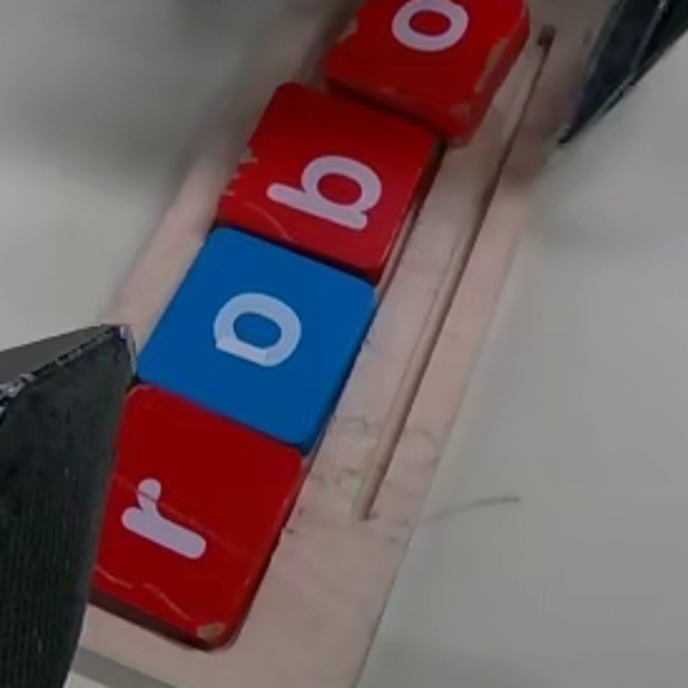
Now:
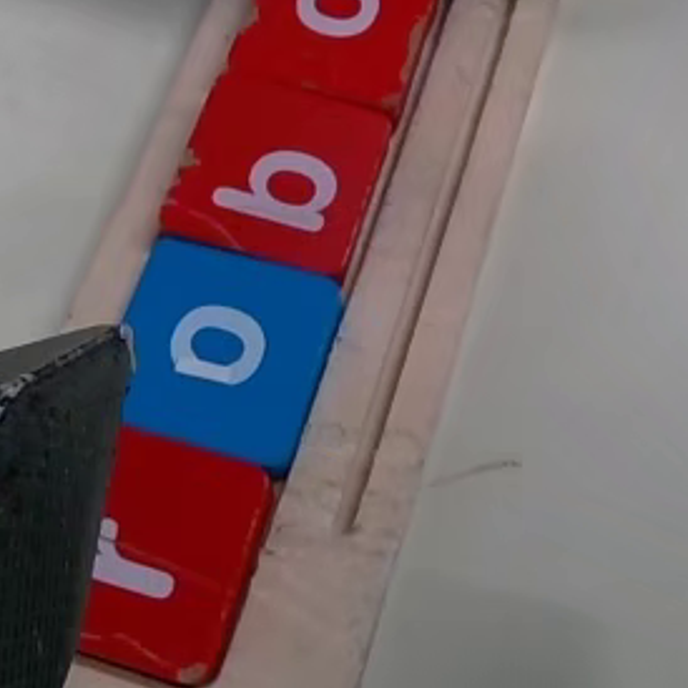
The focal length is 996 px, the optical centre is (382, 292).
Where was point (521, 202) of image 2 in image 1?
[543, 232]
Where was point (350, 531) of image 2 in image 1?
[366, 517]
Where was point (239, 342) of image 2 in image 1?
[277, 328]
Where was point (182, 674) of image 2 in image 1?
[202, 630]
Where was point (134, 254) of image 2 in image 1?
[190, 241]
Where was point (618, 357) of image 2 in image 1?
[625, 380]
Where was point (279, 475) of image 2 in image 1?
[307, 453]
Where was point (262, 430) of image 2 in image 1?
[293, 410]
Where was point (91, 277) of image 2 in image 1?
[140, 261]
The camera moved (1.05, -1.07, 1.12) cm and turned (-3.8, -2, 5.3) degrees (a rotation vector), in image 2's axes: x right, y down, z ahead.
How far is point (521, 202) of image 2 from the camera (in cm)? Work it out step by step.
In image 1: (543, 232)
Lens distortion: small
Without the rotation = (543, 232) rotated by (3.8, 2, -5.3) degrees = (571, 148)
Shift in y = 148 - 202 = -54 px
Pixels from centre = 148 - 292 = -144 px
Depth = (focal length * move down - pixels from centre * move ahead) / shift = (996 * (-1.07) - (-144) * 1.12) / (-54) = (-1065.72 - (-161.28)) / (-54) = -904.44 / (-54) = 16.7 cm
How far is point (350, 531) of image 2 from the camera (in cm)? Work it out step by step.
In image 1: (366, 517)
Lens distortion: small
Without the rotation = (366, 517) rotated by (3.8, 2, -5.3) degrees = (418, 448)
Shift in y = 448 - 531 = -83 px
Pixels from centre = 448 - 292 = 156 px
Depth = (focal length * move down - pixels from centre * move ahead) / shift = (996 * (-1.07) - 156 * 1.12) / (-83) = (-1065.72 - 174.72) / (-83) = -1240.44 / (-83) = 14.9 cm
